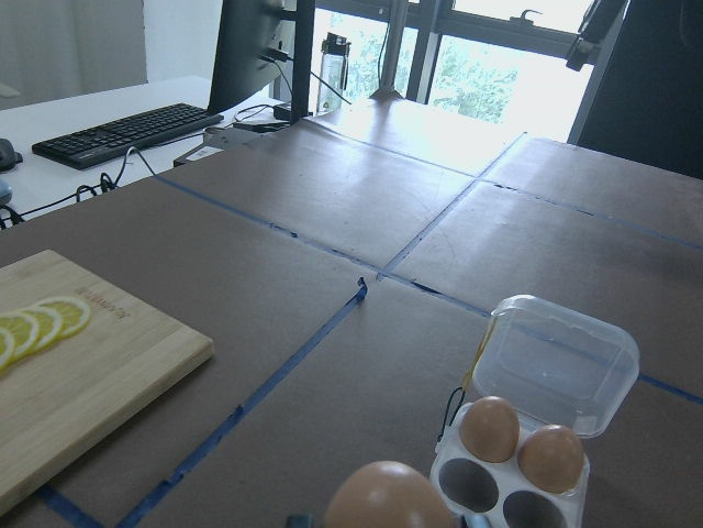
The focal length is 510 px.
closer to camera (the spot at [163, 187] vs the spot at [204, 418]): spot at [204, 418]
the spot at [540, 171] depth value (centimetres): 98
the spot at [363, 152] observed depth (centimetres): 94
farther from lens, the spot at [298, 81] or the spot at [576, 189]: spot at [298, 81]
distance between the spot at [554, 215] and the spot at [163, 187] (centimetres): 60
the spot at [554, 215] distance to camera (centimetres): 82
